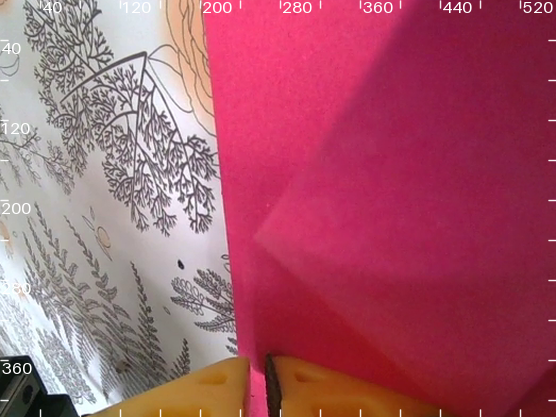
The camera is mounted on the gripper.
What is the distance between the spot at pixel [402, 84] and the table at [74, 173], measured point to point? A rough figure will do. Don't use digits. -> four inches
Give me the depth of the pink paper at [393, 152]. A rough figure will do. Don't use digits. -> two inches
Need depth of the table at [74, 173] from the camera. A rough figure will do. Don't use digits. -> five inches
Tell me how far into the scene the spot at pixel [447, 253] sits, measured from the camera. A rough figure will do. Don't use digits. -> two inches
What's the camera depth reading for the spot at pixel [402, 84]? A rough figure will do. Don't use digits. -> two inches
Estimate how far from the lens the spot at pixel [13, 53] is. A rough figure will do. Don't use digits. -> five inches
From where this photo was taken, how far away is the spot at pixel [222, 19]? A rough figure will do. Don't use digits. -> three inches
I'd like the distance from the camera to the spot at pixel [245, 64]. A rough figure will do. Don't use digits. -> three inches
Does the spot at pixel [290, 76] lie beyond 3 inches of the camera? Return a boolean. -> false
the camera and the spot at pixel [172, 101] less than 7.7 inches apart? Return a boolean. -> true
